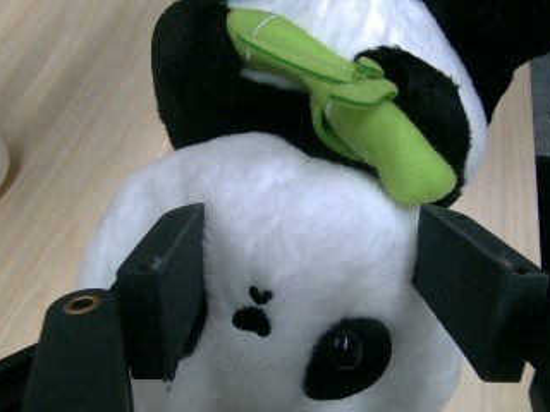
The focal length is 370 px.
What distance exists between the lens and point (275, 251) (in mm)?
84

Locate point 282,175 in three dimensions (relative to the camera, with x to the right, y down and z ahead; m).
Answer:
(0.002, -0.007, 0.089)

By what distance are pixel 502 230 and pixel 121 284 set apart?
0.666 ft

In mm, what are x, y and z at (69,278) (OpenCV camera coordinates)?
(-114, 41, 207)

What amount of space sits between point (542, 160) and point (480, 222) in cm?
25.1

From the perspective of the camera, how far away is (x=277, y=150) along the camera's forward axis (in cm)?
9.6

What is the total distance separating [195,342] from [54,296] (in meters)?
0.15

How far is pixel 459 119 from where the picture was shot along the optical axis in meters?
0.11

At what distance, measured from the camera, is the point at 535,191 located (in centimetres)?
21.0

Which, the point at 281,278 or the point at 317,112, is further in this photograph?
the point at 317,112

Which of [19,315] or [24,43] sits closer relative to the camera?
[19,315]

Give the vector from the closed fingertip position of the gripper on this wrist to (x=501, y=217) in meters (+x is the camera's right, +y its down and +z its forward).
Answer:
(0.115, -0.001, 0.091)

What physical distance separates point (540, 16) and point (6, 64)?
13.70 inches

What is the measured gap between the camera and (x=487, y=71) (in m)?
0.14

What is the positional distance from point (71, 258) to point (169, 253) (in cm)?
17.3

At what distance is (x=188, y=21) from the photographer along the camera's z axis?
0.364ft

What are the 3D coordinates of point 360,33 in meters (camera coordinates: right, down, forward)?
(0.027, -0.055, 0.118)

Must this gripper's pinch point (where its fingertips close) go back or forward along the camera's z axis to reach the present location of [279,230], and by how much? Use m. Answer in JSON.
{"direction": "back", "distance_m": 0.029}

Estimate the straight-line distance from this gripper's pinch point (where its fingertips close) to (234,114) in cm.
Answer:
4.4

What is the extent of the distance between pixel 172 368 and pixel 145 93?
239 mm

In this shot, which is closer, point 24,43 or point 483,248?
point 483,248

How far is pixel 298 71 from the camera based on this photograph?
103mm

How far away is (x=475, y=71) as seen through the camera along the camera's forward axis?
14.3 cm

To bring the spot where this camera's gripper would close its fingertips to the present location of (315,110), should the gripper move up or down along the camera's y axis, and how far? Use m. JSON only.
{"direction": "up", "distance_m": 0.034}

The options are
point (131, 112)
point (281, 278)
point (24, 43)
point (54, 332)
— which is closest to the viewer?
point (54, 332)

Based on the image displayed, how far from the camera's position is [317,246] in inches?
3.30

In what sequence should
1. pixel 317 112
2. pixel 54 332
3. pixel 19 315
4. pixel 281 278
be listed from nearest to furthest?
pixel 54 332 → pixel 281 278 → pixel 317 112 → pixel 19 315
